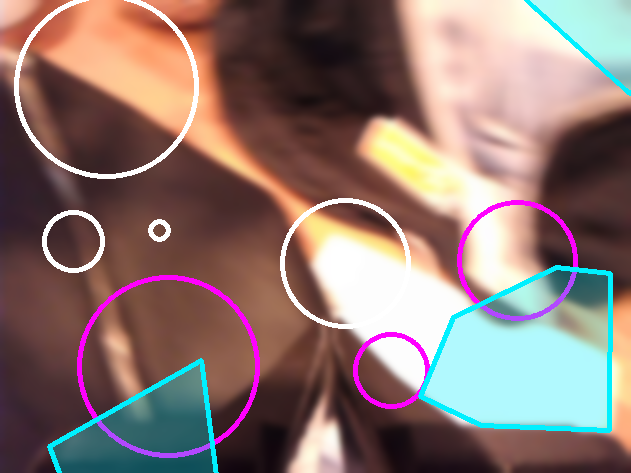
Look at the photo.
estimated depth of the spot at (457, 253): 324 mm
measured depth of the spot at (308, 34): 375 mm
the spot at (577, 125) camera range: 300 mm
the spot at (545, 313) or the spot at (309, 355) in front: the spot at (309, 355)
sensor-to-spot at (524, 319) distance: 301 mm
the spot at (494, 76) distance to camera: 320 mm
